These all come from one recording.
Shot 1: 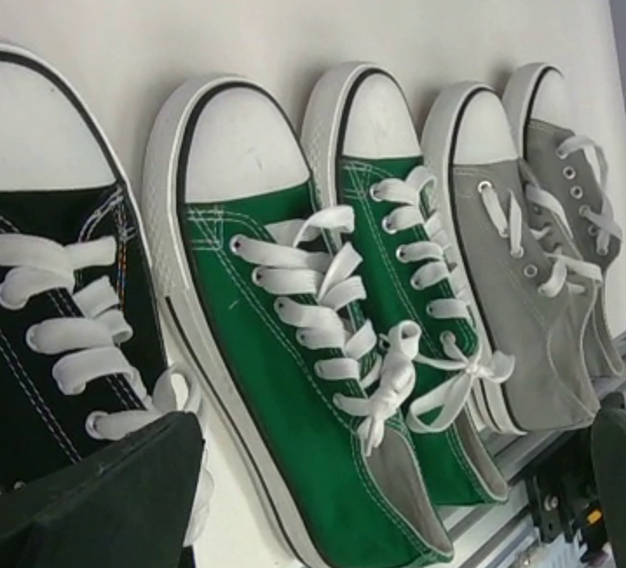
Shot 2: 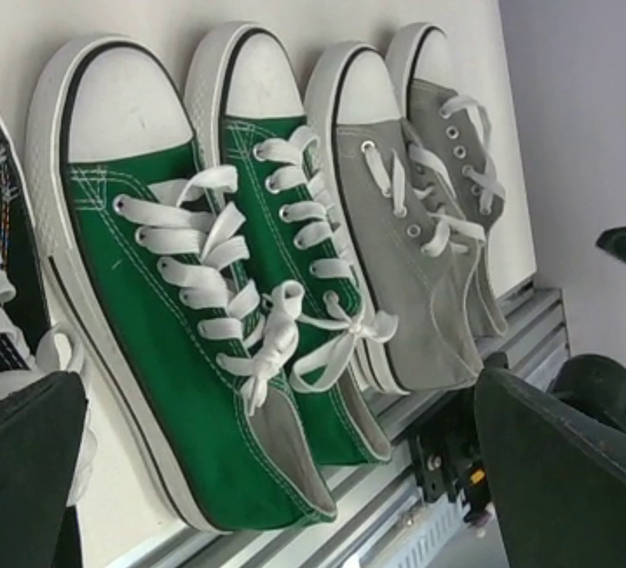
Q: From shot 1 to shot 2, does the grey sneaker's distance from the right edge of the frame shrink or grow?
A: Grow
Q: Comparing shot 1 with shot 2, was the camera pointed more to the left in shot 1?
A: Yes
